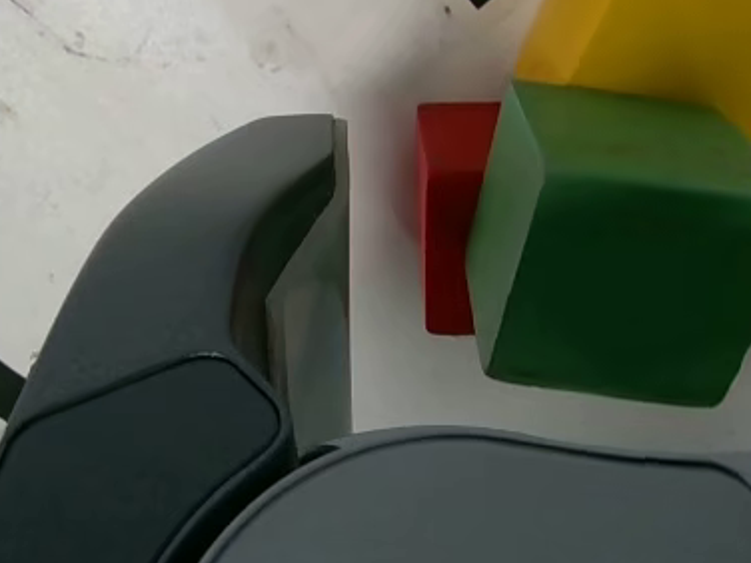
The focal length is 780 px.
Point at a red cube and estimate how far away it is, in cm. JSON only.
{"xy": [448, 212], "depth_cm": 16.3}
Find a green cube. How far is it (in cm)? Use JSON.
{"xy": [636, 252], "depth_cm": 11.9}
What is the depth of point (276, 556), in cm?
5.8
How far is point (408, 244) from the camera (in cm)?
21.0
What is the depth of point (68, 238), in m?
0.215
